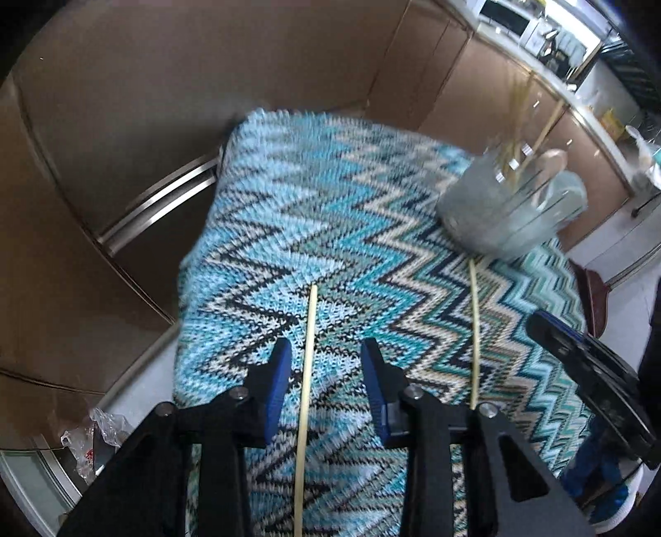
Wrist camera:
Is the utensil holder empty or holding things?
holding things

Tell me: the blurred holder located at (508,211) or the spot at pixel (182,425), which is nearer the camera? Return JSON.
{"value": "spot at pixel (182,425)"}

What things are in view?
patterned cloth, thin wooden sticks, utensil holder, brown cabinets, black gripper, clear plastic bag

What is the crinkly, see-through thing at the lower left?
It looks like a clear plastic bag or wrapper.

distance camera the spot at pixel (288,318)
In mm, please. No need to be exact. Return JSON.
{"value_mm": 175}

